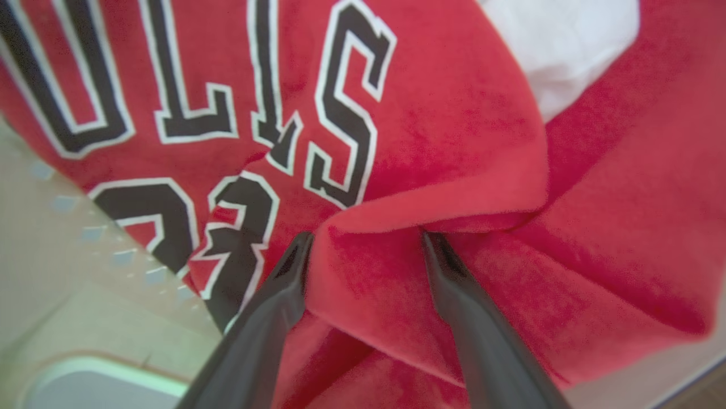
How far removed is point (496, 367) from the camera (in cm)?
6.0

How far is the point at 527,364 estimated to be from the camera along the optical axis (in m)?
0.057

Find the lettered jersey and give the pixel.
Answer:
(442, 114)

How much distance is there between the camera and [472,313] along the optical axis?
7.2 cm

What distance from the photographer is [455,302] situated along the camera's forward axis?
7.7 centimetres

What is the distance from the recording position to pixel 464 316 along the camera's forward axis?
0.240 feet
